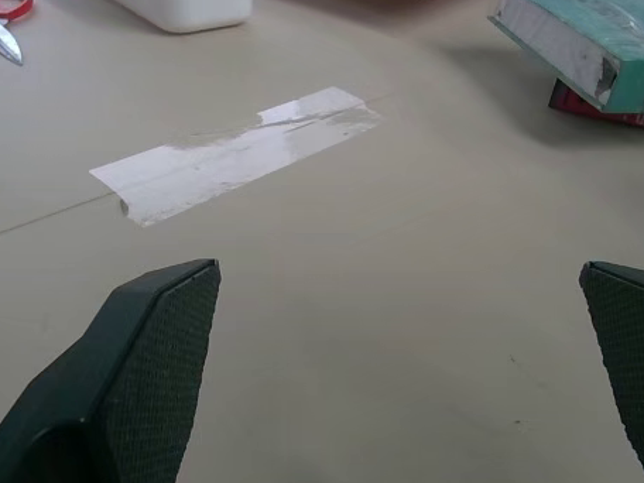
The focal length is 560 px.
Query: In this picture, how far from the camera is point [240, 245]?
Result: around 22.4 centimetres
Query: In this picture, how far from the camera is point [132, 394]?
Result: around 6.7 centimetres
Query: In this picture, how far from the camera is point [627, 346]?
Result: around 8.7 centimetres
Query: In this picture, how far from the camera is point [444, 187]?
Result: around 26.8 centimetres
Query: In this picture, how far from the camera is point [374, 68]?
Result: around 38.4 centimetres
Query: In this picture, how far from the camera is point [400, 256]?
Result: around 22.3 centimetres
